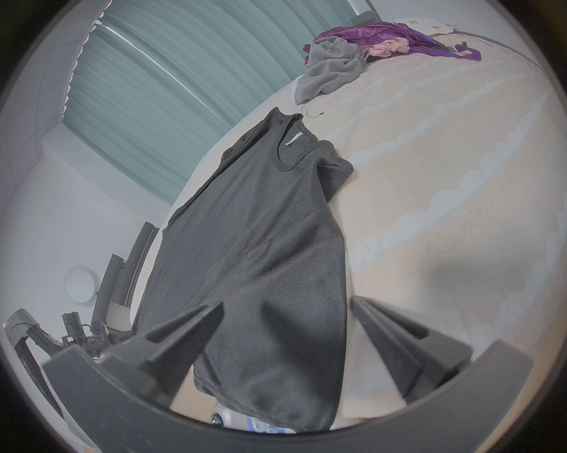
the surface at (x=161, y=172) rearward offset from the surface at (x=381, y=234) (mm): 1571
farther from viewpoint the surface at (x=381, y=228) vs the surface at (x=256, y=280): surface at (x=256, y=280)
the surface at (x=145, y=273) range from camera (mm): 532
